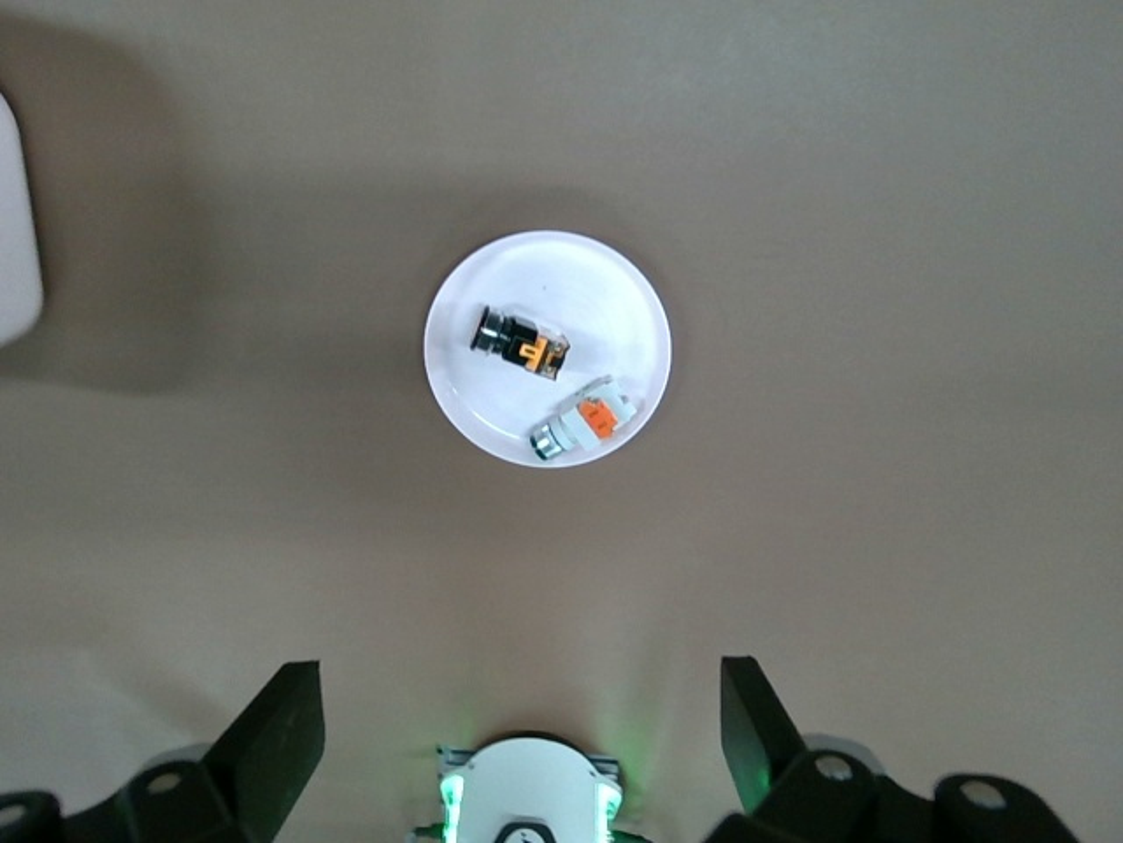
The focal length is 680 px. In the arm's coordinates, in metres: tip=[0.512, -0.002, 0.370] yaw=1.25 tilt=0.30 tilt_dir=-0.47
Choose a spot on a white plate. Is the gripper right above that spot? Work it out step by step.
White plate: pixel (555, 280)
Where the gripper would land: (568, 305)
Gap right in the picture ≈ -0.009 m
Gap up in the picture ≈ 0.019 m
Picture right, in the arm's axes = (cos(yaw), sin(yaw)) = (cos(1.25), sin(1.25)) = (0.315, 0.949)
Picture up, in the arm's axes = (-sin(yaw), cos(yaw)) = (-0.949, 0.315)
Move = gap right · picture right + gap up · picture up = -0.009 · (0.315, 0.949) + 0.019 · (-0.949, 0.315) = (-0.021, -0.003) m
New position = tip + move = (0.512, -0.002) + (-0.021, -0.003) = (0.491, -0.005) m
Distance to move = √((-0.021)² + (-0.003)²) = 0.021 m
Lined up (within 0.02 m)? 0.021 ≥ 0.02, so no
